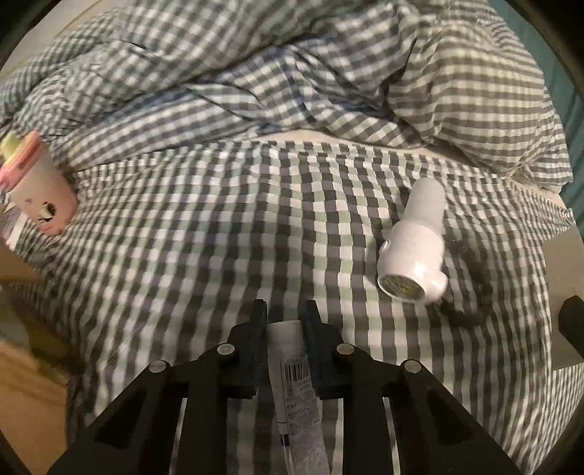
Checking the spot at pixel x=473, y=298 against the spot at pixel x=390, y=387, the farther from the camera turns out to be the spot at pixel x=473, y=298.
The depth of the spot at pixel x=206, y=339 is 128 millimeters.
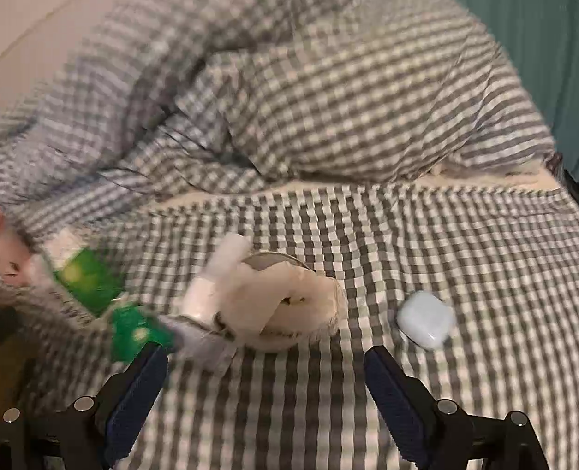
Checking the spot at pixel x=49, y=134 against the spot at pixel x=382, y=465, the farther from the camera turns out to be the spot at pixel x=49, y=134.
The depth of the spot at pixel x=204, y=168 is 382 millimeters.
